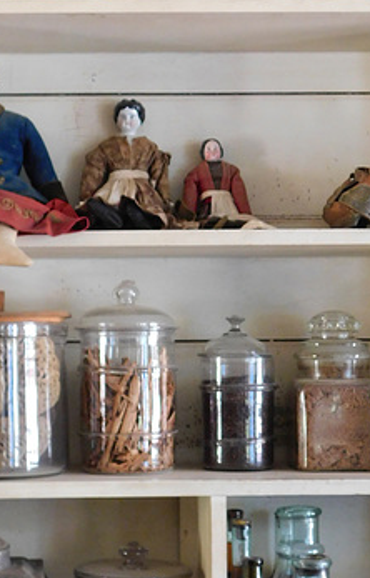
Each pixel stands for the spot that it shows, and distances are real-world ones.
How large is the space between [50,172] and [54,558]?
0.55m

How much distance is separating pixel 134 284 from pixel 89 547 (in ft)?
1.28

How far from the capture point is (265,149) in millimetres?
1721

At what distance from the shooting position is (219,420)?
1555mm

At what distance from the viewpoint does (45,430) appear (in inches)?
59.7

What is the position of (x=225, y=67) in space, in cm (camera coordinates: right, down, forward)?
(6, -32, 172)

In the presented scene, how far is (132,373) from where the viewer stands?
1537 millimetres

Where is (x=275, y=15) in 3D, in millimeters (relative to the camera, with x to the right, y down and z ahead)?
(116, -348, 1507)

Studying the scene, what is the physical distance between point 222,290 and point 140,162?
0.22m

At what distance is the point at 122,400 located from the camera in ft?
5.01

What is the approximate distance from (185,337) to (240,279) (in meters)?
0.12

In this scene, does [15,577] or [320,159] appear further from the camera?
[320,159]

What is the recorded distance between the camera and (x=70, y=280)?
1.71 meters

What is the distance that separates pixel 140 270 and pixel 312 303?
25cm

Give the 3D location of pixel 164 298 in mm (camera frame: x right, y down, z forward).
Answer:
(-30, 14, 1707)

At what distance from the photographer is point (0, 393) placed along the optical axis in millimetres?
1491

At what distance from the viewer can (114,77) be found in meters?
1.72

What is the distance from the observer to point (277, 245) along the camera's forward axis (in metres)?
1.49

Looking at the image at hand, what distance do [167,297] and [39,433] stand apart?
0.31 m

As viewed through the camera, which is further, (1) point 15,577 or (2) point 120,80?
(2) point 120,80
